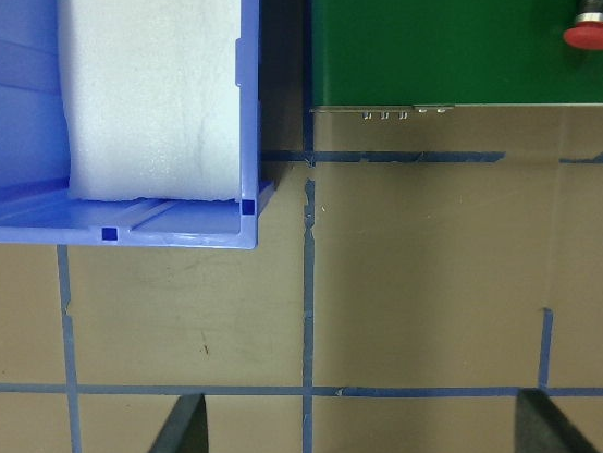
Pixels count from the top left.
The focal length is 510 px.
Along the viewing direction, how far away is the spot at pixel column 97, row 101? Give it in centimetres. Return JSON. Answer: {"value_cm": 44.6}
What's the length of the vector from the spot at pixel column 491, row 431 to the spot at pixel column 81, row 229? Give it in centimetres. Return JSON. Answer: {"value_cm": 44.9}
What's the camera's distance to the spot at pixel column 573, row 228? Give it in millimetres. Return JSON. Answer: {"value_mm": 486}
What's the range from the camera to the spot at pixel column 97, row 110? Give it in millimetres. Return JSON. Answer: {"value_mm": 448}
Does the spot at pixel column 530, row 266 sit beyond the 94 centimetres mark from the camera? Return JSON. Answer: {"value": false}
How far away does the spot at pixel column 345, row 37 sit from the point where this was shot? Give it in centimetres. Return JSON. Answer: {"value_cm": 39.3}
